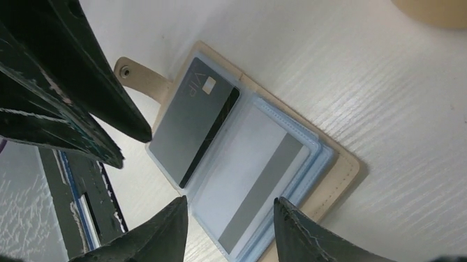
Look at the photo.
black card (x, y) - (193, 125)
